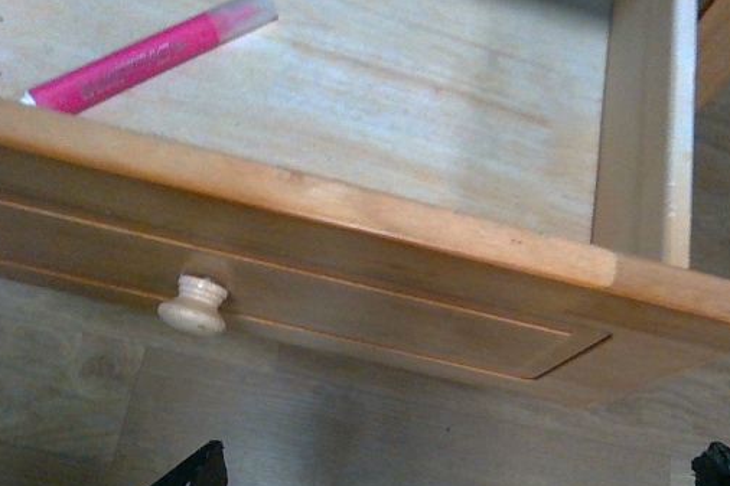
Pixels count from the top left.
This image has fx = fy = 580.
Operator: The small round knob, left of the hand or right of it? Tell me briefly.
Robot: Hmm, left.
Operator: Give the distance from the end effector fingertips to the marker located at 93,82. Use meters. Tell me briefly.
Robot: 0.261 m away.
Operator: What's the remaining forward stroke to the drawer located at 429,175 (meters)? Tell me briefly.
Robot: 0.213 m in the pointing direction.
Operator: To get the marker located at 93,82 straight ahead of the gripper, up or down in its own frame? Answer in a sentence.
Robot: Shift up.
